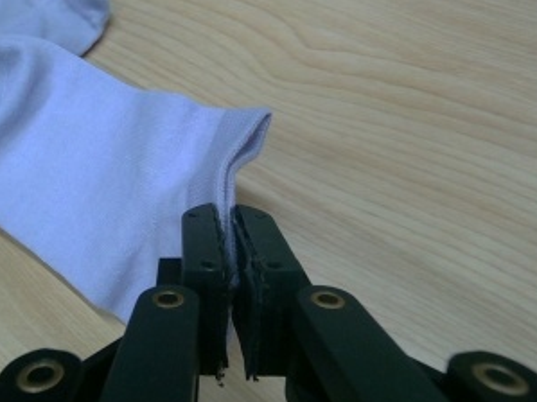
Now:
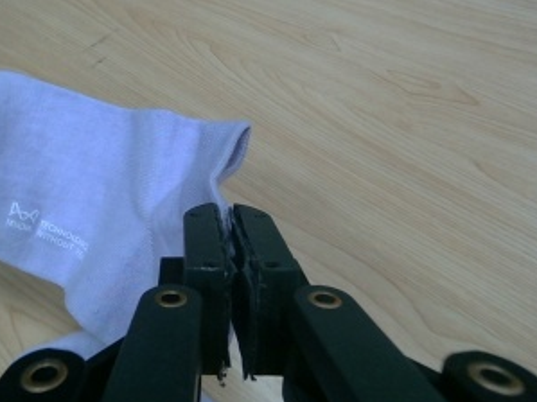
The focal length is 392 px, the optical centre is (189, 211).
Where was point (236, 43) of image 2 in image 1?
out of view
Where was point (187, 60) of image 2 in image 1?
out of view
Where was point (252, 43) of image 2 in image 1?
out of view
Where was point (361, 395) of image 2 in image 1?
on the gripper
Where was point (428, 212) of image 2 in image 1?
out of view
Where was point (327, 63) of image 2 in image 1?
out of view
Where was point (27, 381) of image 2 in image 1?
on the gripper
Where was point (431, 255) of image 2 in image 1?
out of view
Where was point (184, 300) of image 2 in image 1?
on the gripper
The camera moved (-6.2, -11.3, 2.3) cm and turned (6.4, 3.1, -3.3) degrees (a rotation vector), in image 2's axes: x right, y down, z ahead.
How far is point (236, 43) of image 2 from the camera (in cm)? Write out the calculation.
In image 1: out of view, so can't triangulate
Estimated depth: about 30.7 cm
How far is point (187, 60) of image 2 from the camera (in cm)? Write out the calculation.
In image 1: out of view, so can't triangulate
Estimated depth: about 30.2 cm
